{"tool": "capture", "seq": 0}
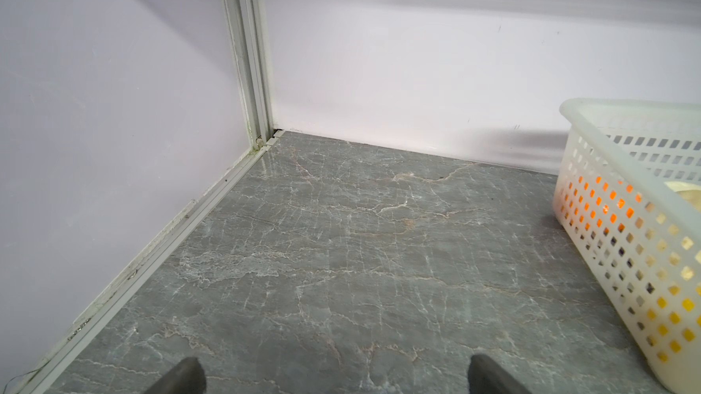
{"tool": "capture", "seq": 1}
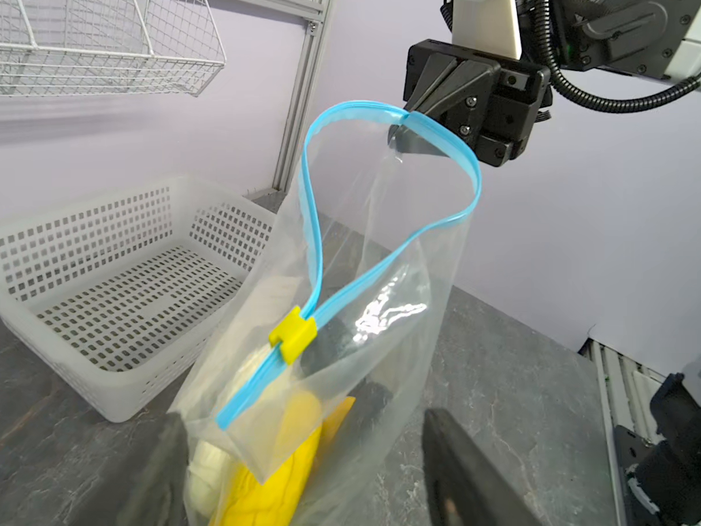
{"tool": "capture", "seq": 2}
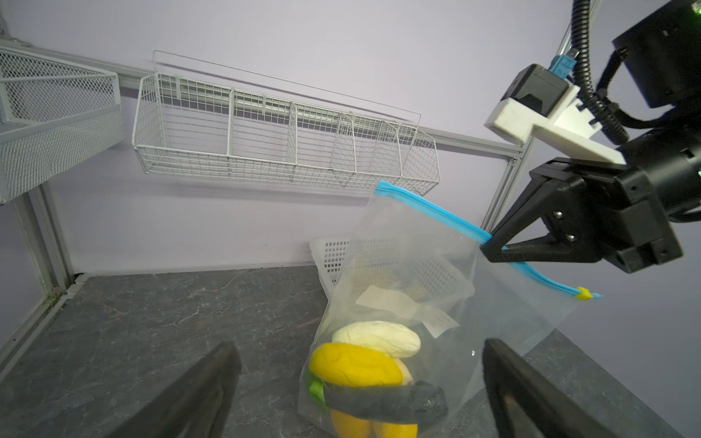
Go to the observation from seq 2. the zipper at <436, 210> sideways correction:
Right: 0.075 m
